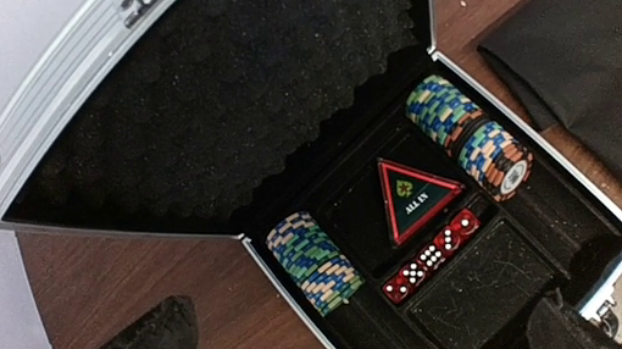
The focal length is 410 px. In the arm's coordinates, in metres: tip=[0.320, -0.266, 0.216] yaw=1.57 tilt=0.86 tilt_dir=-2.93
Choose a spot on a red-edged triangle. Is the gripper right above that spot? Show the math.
Red-edged triangle: pixel (416, 194)
Going straight down, the gripper lands at: (430, 295)
Error right in the image ≈ -0.007 m
Error up in the image ≈ 0.073 m
Image right, in the arm's axes = (cos(yaw), sin(yaw)) = (cos(1.57), sin(1.57)) = (0.001, 1.000)
Image up, in the arm's axes = (-sin(yaw), cos(yaw)) = (-1.000, 0.001)
Move = error right * image right + error up * image up = -0.007 * (0.001, 1.000) + 0.073 * (-1.000, 0.001) = (-0.073, -0.007) m
Target = tip + move = (0.320, -0.266) + (-0.073, -0.007) = (0.247, -0.273) m
Length of the move = sqrt((-0.073)^2 + (-0.007)^2) = 0.073 m
Lined up (within 0.02 m)? 0.073 >= 0.02, so no
